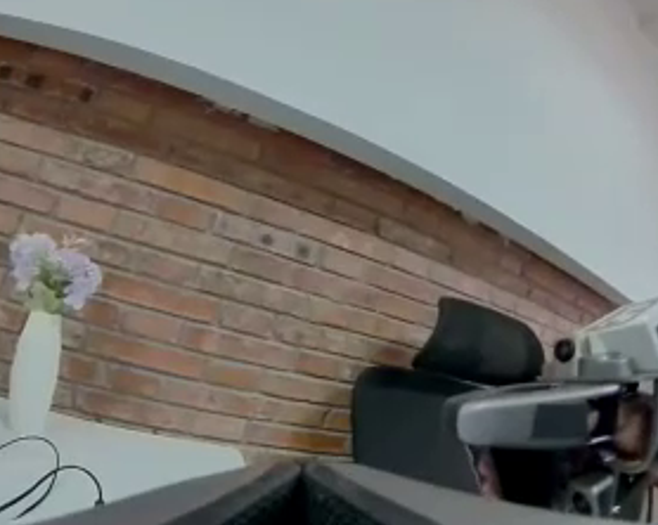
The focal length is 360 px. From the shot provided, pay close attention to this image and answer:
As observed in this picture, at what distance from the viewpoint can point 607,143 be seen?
1096mm

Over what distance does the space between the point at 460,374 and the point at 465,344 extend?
2.90 inches

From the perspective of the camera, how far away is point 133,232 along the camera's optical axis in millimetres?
638

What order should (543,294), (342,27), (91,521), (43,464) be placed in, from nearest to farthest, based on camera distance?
(91,521), (43,464), (342,27), (543,294)

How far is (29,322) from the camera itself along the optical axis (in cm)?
44.4

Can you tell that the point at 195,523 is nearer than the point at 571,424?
Yes

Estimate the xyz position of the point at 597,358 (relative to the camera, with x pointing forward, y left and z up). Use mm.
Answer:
(216, -190, -64)

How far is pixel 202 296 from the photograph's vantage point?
68.7 centimetres

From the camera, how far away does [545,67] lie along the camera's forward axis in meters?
0.96

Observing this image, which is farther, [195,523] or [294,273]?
[294,273]

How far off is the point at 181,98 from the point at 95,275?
413mm

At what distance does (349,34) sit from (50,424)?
37.93 inches

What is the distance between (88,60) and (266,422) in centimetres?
87.2

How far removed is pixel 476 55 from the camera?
2.736 feet

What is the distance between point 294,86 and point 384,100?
0.19 m

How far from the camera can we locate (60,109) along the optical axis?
580 millimetres

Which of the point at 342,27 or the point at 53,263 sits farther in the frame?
the point at 342,27

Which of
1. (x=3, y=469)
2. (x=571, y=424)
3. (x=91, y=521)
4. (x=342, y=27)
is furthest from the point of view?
(x=342, y=27)

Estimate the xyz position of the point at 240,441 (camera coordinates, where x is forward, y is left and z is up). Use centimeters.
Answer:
(70.3, 19.0, -38.9)

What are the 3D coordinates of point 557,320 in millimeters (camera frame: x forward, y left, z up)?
(1163, -821, -198)

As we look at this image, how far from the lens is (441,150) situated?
76.1 centimetres

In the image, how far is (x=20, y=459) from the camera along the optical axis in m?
0.36

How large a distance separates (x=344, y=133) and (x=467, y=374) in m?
0.57
